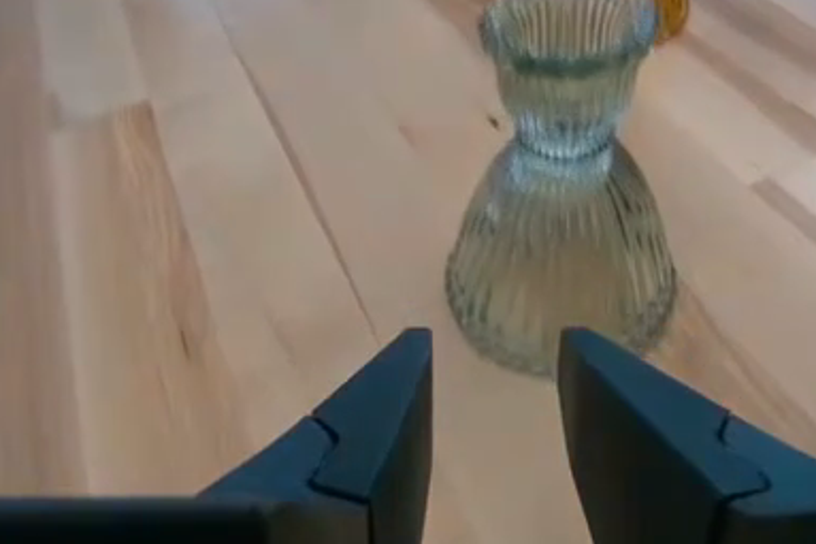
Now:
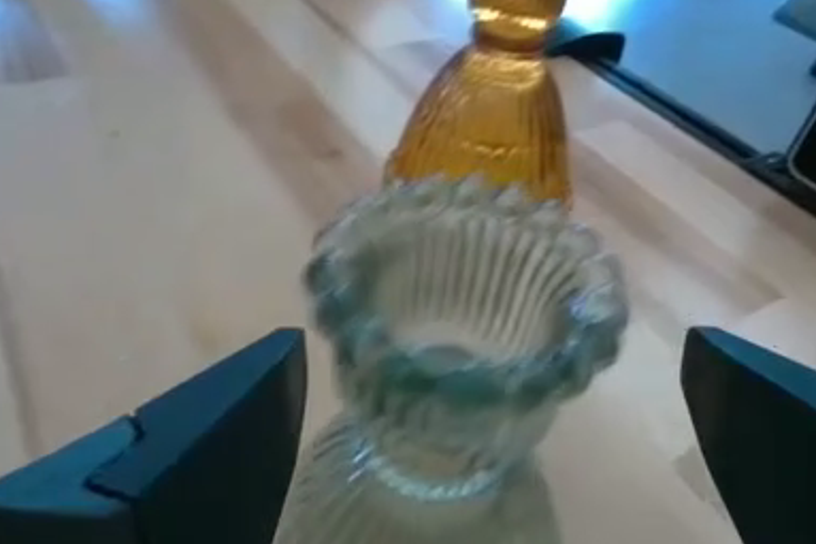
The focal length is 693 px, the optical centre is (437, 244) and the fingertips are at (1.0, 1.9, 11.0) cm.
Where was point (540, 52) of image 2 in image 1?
out of view
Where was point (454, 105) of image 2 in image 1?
out of view
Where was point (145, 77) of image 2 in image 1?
out of view
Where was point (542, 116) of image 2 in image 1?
out of view
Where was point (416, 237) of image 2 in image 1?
[533, 10]
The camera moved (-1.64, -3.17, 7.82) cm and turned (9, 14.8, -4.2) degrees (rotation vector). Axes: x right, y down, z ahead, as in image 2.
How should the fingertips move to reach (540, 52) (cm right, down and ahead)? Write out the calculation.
Same point in image 1: out of view, so can't triangulate
Depth ≈ 22.5 cm
Right of the camera = (x - centre x) * depth / focal length = (540 - 437) * 22.5 / 693 = 3.3 cm
Down from the camera = (y - centre y) * depth / focal length = (52 - 244) * 22.5 / 693 = -6.2 cm
Offset = (right, down, depth) - fingertips = (3.3, -6.2, 22.5) - (1.0, 1.9, 11.0) = (2.3, -8.1, 11.5) cm
Would closing now pinch that exact spot? no
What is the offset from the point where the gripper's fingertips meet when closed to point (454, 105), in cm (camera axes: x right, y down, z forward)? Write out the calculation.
Same point in image 1: out of view, so can't triangulate
Depth ≈ 23.2 cm
Right of the camera = (x - centre x) * depth / focal length = (454 - 437) * 23.2 / 693 = 0.6 cm
Down from the camera = (y - centre y) * depth / focal length = (105 - 244) * 23.2 / 693 = -4.7 cm
Offset = (right, down, depth) - fingertips = (0.6, -4.7, 23.2) - (1.0, 1.9, 11.0) = (-0.4, -6.6, 12.2) cm
Would closing now pinch that exact spot? no
